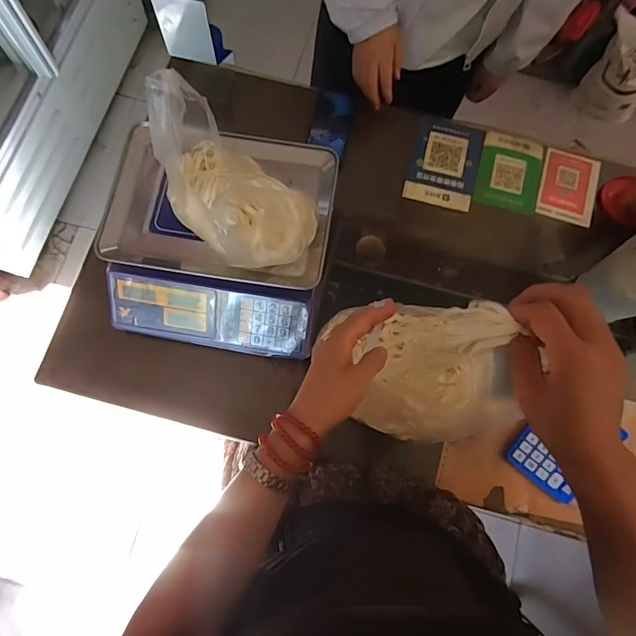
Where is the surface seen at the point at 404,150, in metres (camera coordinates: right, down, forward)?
(0.167, -0.322, 0.823)

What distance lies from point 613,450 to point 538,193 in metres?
0.642

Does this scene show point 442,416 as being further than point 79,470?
No

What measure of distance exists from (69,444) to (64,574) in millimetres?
469

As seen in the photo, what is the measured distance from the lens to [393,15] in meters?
0.742

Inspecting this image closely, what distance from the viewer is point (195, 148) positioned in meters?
0.590

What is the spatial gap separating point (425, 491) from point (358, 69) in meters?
0.728

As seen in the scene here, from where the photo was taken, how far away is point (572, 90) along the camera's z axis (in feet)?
6.074

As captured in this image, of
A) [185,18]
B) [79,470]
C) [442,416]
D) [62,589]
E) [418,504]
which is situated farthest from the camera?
[79,470]

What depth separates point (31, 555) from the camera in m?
1.350

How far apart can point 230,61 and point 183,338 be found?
57.3 centimetres

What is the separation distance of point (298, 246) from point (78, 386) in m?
0.426

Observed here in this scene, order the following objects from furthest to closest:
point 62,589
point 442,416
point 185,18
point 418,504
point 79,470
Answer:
1. point 79,470
2. point 62,589
3. point 185,18
4. point 442,416
5. point 418,504

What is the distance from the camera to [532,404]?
1.000 feet

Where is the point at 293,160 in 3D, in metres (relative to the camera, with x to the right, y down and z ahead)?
(-0.039, -0.239, 0.644)

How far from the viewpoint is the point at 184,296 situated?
62.8cm

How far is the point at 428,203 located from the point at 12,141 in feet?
4.077

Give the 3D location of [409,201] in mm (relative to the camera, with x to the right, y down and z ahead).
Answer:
(171, -217, 794)

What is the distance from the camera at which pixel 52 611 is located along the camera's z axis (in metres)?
1.316

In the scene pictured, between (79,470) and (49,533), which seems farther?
(79,470)

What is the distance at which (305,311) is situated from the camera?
622mm

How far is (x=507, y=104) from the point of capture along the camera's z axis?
5.692 ft

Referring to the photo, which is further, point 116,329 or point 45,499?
point 45,499
